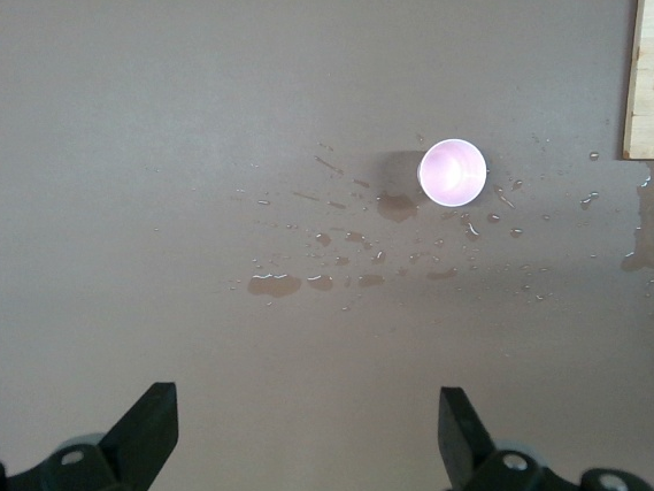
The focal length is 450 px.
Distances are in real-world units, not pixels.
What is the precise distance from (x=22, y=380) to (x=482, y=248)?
70.0 cm

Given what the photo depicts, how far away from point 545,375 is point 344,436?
12.08 inches

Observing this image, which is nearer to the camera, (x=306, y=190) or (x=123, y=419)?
(x=123, y=419)

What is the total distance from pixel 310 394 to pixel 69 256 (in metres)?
0.398

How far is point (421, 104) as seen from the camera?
57.8 cm

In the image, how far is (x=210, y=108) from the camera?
0.592 metres

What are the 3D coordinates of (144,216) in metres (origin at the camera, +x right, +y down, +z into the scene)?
(-0.253, -0.040, 0.622)

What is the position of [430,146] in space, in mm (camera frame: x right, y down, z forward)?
(137, -131, 587)

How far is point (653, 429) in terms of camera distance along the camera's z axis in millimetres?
640

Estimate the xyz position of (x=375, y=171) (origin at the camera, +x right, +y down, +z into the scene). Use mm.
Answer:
(65, -99, 596)

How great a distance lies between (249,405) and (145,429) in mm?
570

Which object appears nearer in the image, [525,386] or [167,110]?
[167,110]

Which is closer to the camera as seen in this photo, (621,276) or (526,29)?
(526,29)

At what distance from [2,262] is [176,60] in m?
0.381

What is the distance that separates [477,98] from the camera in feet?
1.883

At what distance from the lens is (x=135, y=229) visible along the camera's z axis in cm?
62.5

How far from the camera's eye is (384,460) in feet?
2.188

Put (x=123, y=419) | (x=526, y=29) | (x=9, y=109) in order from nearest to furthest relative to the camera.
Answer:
(x=123, y=419) → (x=526, y=29) → (x=9, y=109)

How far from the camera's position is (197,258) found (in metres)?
0.628

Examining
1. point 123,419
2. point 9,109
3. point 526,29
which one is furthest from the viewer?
point 9,109

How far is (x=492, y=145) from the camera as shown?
1.913 ft

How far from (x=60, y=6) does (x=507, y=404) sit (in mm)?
818

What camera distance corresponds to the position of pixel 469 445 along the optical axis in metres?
0.115
